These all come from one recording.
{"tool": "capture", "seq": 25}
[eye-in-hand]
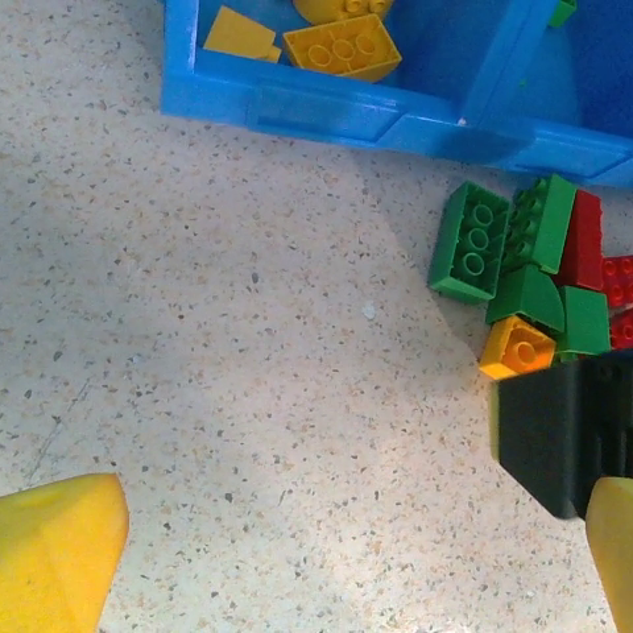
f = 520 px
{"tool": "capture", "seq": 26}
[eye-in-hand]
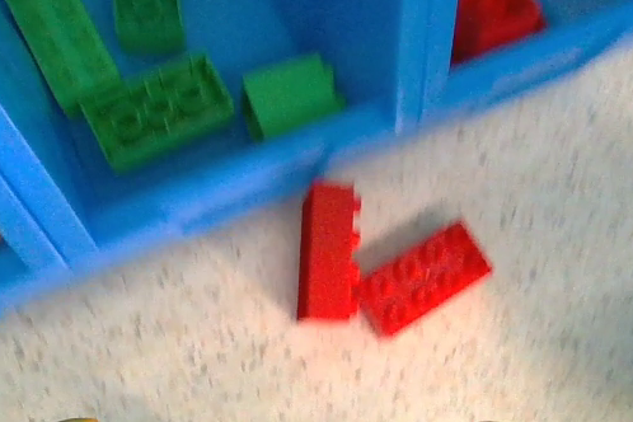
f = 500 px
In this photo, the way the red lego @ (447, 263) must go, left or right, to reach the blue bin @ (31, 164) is left.
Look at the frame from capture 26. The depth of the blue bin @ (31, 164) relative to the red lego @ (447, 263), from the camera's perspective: closer.
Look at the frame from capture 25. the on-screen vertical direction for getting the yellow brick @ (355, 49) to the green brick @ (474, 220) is down
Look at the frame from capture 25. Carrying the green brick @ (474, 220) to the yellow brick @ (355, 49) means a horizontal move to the left in the frame.
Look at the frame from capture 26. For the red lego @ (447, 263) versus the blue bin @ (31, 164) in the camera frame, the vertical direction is down.
